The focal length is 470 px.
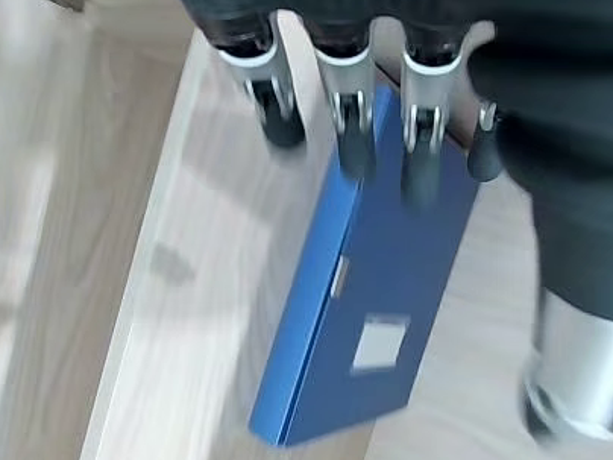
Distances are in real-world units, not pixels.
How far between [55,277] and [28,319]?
0.059 metres

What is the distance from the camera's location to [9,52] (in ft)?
1.890

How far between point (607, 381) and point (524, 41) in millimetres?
121

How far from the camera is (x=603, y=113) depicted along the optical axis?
0.070 m

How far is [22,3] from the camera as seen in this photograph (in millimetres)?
574

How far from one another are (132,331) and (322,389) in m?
0.177

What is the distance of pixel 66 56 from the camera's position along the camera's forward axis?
2.003 ft

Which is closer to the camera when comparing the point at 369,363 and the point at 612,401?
the point at 612,401

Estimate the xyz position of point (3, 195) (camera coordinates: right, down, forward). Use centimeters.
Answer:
(-32.6, -3.3, 59.7)

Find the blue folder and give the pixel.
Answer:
(360,305)

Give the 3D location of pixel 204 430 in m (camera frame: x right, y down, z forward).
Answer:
(-0.077, 0.152, 0.361)

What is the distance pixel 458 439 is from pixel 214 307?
34.3 centimetres

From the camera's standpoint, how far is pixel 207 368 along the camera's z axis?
350mm

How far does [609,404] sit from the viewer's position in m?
0.142

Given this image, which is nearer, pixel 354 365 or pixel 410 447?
pixel 354 365

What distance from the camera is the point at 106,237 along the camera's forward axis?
682 millimetres

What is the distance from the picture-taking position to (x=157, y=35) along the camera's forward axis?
588mm

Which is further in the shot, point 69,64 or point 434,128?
point 69,64
